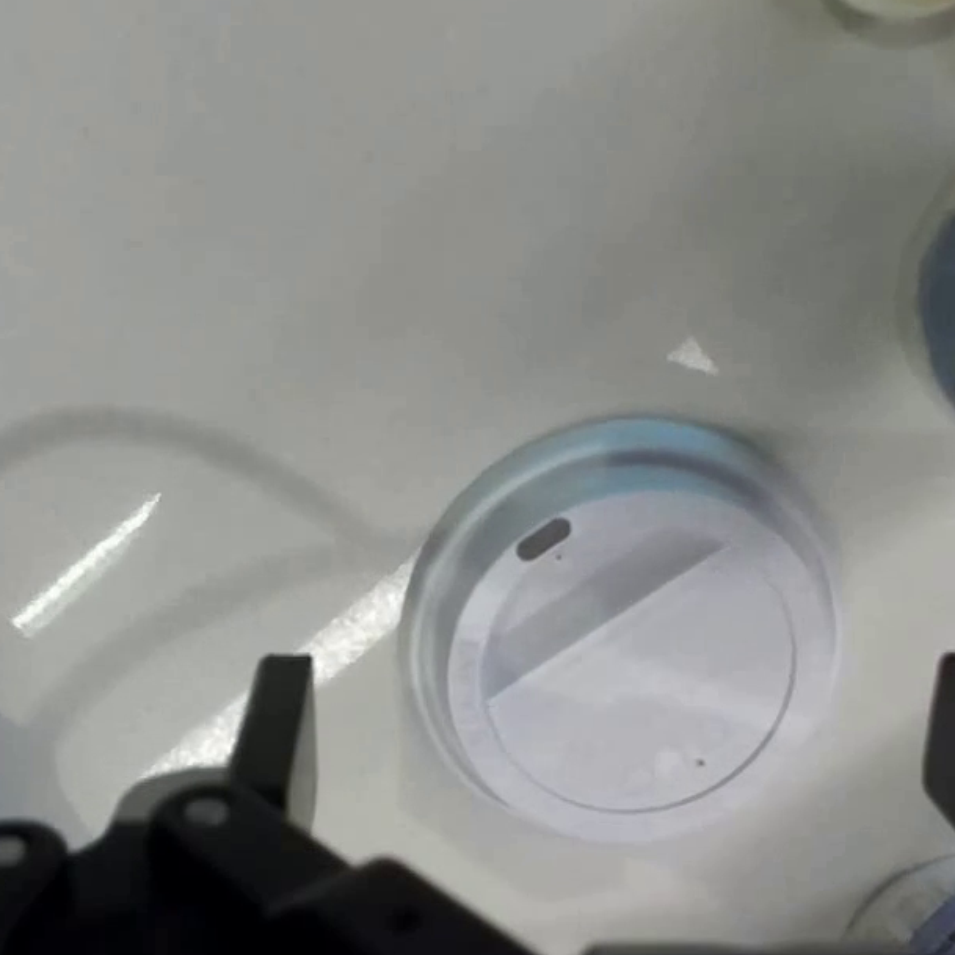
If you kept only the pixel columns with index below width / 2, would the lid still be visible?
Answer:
no
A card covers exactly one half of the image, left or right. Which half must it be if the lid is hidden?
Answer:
right
